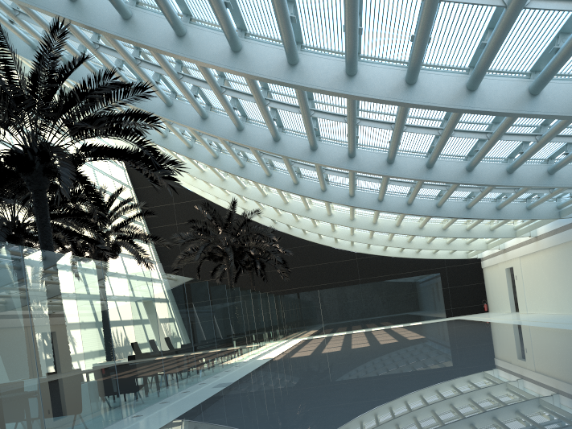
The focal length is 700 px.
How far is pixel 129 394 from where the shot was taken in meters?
11.8

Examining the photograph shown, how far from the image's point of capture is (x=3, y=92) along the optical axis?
40.0 ft

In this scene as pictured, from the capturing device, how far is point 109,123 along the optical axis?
42.9 ft

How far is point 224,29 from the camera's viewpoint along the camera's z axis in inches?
432

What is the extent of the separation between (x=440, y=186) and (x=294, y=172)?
4508 mm

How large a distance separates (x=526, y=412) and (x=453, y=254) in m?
34.5

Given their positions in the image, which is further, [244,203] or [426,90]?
[244,203]

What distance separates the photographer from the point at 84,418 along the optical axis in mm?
9712

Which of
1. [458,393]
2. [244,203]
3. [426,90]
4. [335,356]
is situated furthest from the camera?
[244,203]

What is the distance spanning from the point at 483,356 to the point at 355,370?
269cm

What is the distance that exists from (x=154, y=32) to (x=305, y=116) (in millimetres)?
3825

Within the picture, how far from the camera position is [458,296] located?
1620 inches

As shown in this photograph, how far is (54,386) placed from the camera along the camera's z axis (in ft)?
29.5

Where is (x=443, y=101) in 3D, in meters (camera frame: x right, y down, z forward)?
(2.49, -1.76, 11.43)

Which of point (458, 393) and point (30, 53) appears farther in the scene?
point (30, 53)

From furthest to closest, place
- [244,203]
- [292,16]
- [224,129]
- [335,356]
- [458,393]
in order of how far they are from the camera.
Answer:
[244,203] > [335,356] > [224,129] > [292,16] > [458,393]

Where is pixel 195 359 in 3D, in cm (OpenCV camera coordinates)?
(-223, 357, 1703)

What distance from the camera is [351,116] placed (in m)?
13.9

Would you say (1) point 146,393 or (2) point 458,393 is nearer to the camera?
(2) point 458,393

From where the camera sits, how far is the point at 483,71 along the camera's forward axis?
413 inches

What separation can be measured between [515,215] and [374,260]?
19181 mm

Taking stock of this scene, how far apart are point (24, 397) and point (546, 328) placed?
16085mm

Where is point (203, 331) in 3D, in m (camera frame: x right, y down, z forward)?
(-2.19, 3.11, 18.49)
